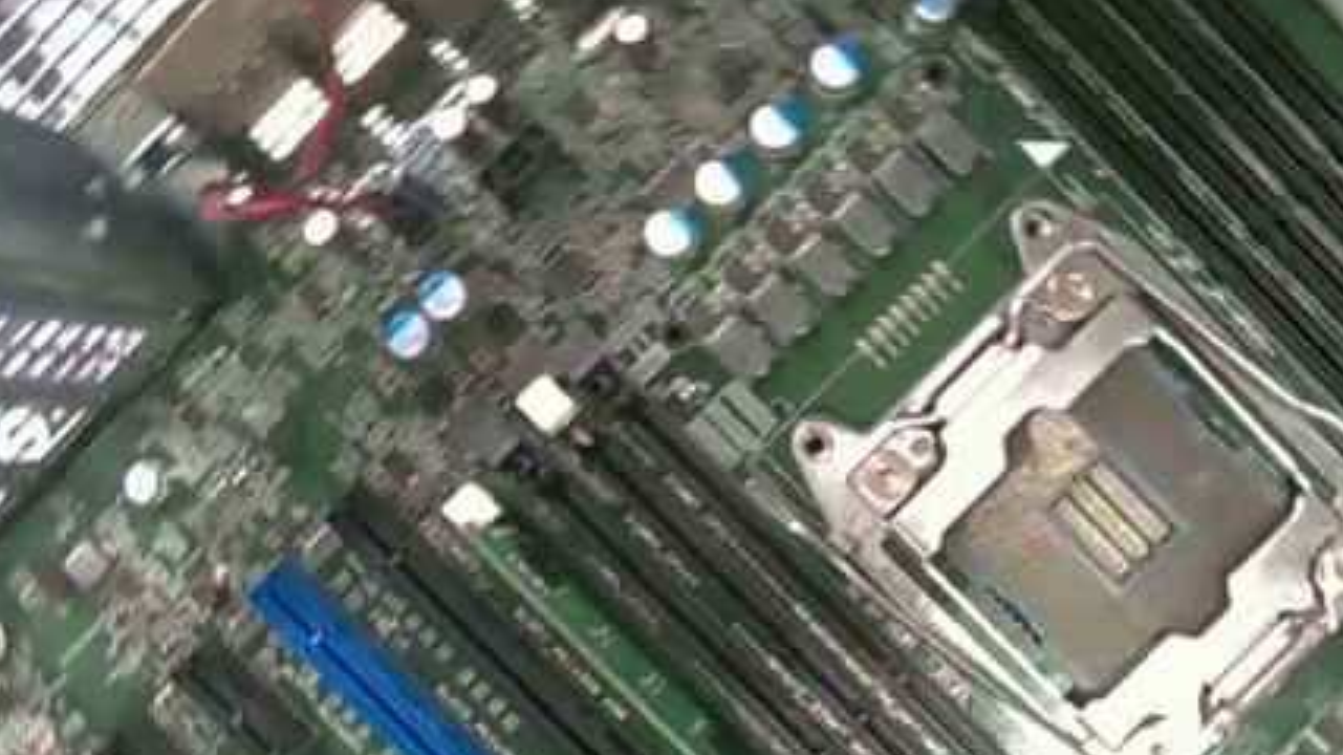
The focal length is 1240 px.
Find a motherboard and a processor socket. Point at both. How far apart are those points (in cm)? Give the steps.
Motherboard: at (913, 363), depth ≈ 22.7 cm
Processor socket: at (1102, 504), depth ≈ 22.5 cm
Difference in the image plane ≈ 4.3 cm
Depth difference = 22.7 - 22.5 = 0.2 cm
Total distance = √(difference in the image plane² + depth difference²) = √(4.3² + 0.2²) = 4.3 cm
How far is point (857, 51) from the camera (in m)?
0.217
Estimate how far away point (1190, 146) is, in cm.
22.1
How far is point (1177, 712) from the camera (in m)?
0.225
